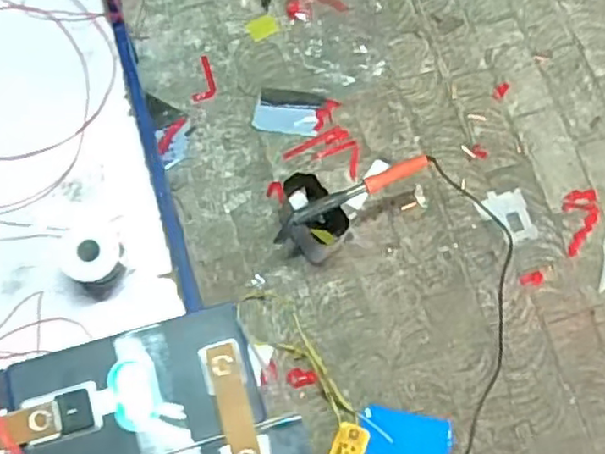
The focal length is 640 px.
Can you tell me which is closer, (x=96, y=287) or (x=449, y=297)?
(x=96, y=287)

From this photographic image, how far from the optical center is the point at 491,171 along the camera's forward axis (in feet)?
4.662

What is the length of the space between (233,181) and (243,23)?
389mm

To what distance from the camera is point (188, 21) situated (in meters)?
1.495

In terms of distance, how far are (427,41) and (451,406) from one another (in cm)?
82.0

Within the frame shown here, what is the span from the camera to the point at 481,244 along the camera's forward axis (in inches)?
54.16

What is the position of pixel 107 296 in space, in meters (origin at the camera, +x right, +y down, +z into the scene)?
(-0.187, 0.066, 0.603)

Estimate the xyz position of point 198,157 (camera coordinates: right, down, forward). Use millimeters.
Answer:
(-229, -153, 1405)

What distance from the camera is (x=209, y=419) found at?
1.276 feet

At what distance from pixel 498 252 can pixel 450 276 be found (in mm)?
112

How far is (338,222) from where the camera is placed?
1.297 metres

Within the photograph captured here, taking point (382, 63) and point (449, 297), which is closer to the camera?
point (449, 297)

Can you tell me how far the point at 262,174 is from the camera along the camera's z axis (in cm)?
140.2

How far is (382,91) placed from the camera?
4.826 ft

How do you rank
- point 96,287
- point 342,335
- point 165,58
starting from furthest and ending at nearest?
point 165,58
point 342,335
point 96,287

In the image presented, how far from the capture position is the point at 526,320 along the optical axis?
1344mm

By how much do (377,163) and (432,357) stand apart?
42.8 centimetres

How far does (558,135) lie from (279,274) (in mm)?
705

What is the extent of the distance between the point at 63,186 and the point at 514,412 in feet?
3.328

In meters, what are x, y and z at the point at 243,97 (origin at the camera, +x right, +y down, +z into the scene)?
(-0.134, -0.290, 1.450)

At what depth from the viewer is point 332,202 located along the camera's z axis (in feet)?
3.949

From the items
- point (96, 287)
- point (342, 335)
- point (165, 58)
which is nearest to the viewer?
point (96, 287)
